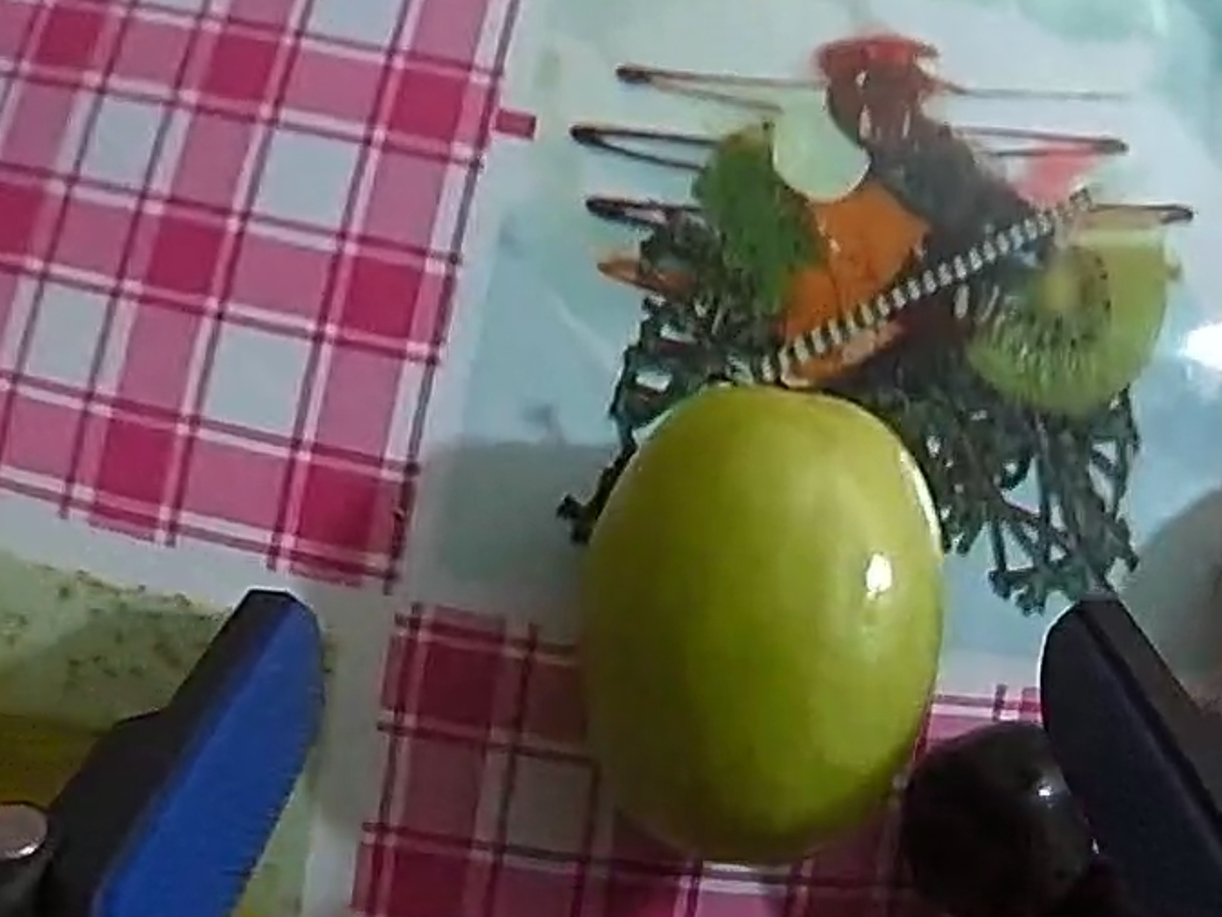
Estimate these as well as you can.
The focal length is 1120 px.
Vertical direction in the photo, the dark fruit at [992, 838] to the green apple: up.
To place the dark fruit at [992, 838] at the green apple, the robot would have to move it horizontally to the left in the image.
